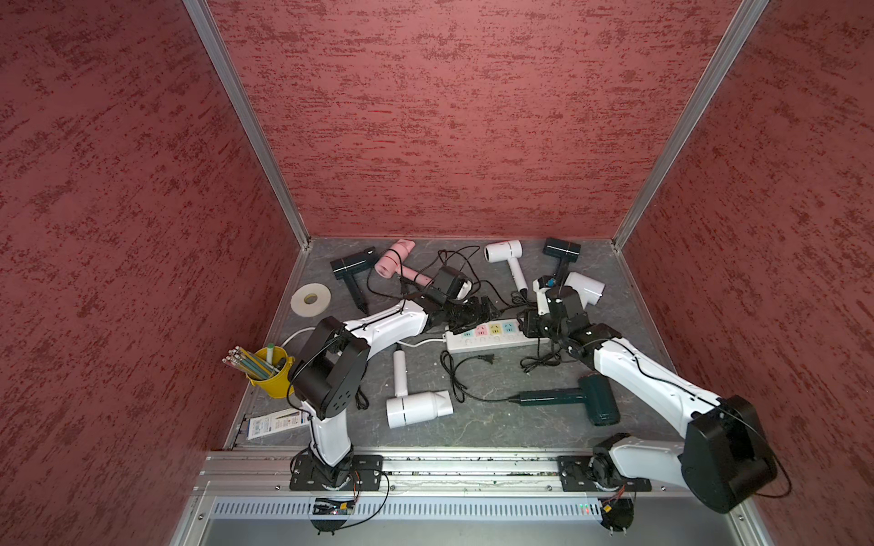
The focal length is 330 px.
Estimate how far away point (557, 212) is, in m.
1.17
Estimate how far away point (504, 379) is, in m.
0.90
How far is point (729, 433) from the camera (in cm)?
46.5
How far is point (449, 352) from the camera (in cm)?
93.1
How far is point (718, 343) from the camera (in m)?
0.82
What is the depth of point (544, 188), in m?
1.09
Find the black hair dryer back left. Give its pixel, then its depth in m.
(346, 267), 1.074 m
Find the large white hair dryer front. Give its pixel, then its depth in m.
(406, 407), 0.778 m
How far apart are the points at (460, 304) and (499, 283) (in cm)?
33.7
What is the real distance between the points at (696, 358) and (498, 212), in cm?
71.5
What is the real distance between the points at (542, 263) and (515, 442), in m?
0.60
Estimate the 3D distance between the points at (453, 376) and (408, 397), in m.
0.14
